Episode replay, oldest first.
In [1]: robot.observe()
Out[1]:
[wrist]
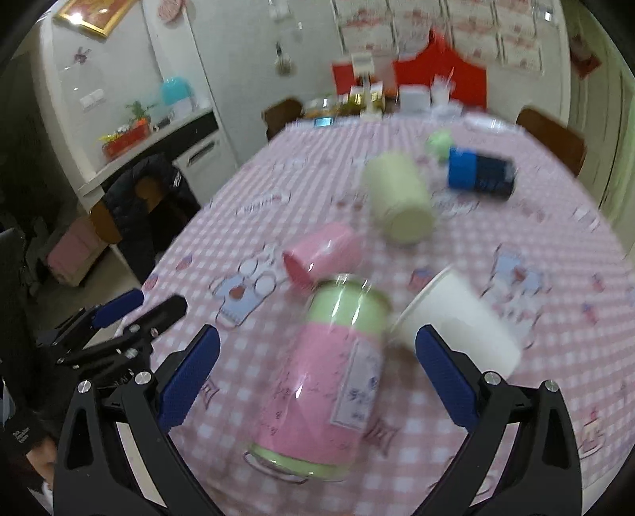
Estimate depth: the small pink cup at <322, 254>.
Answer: 21.6 cm
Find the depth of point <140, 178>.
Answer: 75.8 cm
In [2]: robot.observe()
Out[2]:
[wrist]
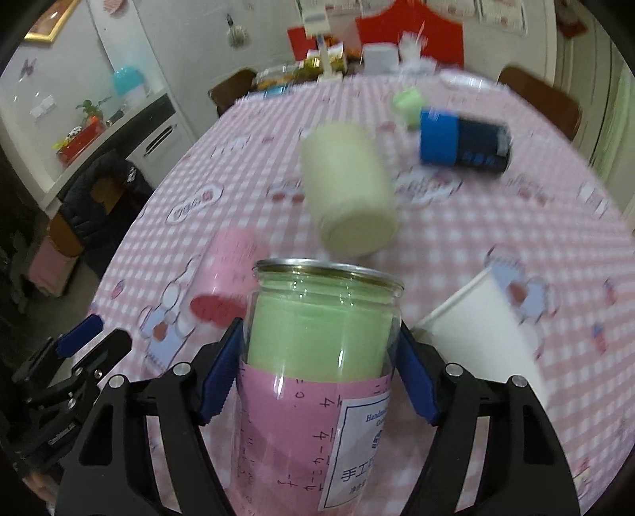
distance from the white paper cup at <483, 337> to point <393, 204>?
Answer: 11.2 cm
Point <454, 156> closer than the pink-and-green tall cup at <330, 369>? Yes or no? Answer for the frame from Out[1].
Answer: no
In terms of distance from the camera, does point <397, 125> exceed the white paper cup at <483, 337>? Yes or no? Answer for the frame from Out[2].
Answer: yes
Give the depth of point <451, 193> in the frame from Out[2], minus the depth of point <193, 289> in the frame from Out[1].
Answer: -6.8 cm
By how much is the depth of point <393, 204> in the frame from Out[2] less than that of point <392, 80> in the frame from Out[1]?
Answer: 76.3 cm
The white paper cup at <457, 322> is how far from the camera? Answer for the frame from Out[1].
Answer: 13.7 cm
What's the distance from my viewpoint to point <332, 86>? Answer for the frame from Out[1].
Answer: 104.8 cm
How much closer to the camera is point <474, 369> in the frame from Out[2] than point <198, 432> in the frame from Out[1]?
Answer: 7.2 cm
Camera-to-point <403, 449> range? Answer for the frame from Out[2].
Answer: 11.5 cm
